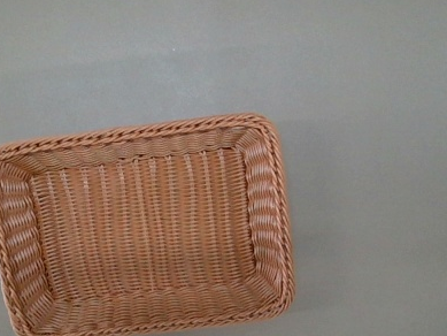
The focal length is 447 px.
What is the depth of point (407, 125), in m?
0.561
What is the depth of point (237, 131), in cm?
50.9
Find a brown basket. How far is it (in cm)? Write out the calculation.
Pixel: (277, 219)
Endpoints: (127, 128), (152, 330)
Apparent size = sqrt((152 - 127)^2 + (330 - 128)^2) = 204 px
Actual size: about 23.5 cm
Distance from the camera = focal length * actual size / apparent size = 447 * 23.5 / 204 = 51.5 cm
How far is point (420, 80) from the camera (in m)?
0.552
